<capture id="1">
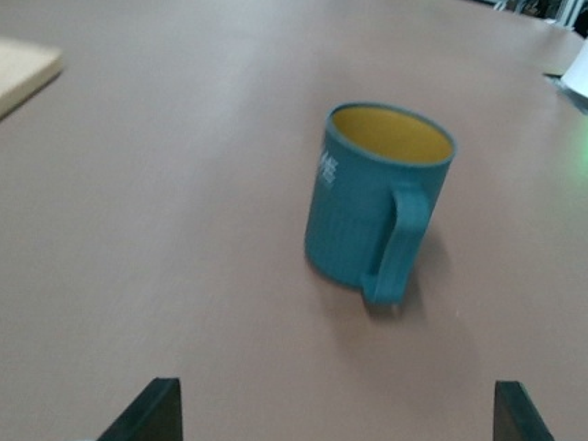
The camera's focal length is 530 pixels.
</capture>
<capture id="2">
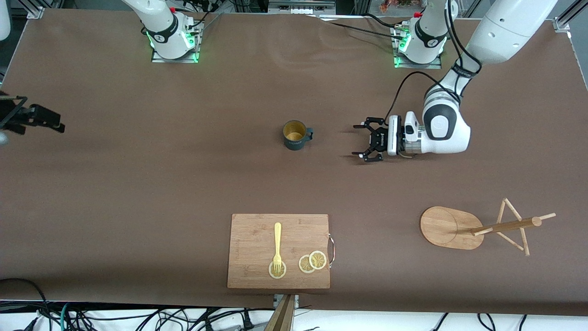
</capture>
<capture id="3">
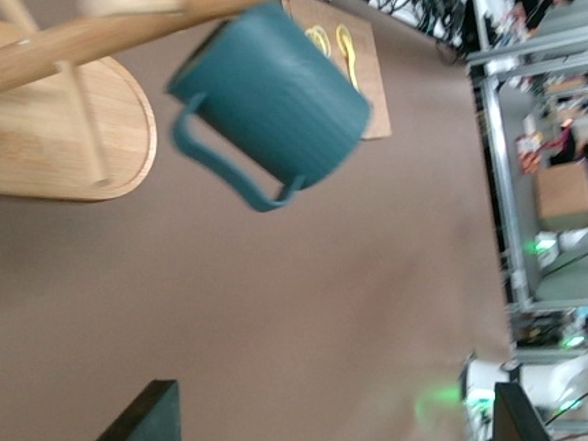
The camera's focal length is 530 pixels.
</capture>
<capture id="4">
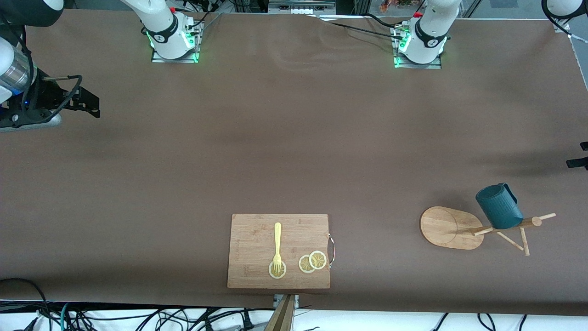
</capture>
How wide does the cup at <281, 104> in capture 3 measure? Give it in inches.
3.6

